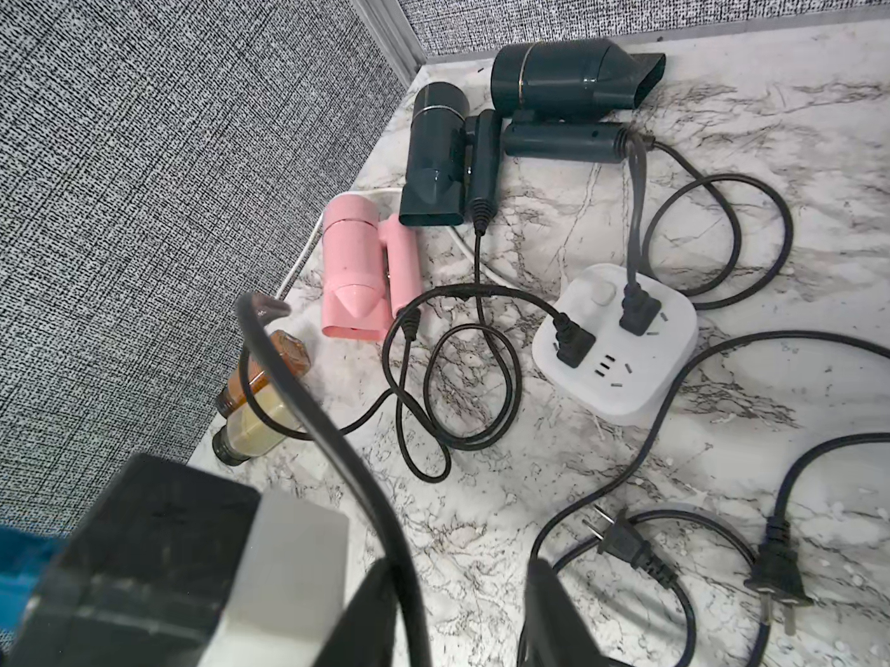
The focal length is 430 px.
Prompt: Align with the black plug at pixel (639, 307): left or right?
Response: It's right for the black plug at pixel (639, 307).

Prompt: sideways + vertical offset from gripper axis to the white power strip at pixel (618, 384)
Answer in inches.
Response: It's 4.3 inches to the right and 2.7 inches down in the gripper's frame.

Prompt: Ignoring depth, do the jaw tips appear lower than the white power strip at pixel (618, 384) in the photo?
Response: Yes.

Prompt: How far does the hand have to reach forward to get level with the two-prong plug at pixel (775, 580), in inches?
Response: 3.5 inches in the pointing direction.

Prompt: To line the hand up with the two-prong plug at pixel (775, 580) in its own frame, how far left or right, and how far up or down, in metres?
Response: The alignment correction needed for the two-prong plug at pixel (775, 580) in the gripper's own frame is 0.166 metres to the right and 0.118 metres down.

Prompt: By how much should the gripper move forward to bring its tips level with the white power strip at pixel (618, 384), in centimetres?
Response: Approximately 19.5 centimetres.

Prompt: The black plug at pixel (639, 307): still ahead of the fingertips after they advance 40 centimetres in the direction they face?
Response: No

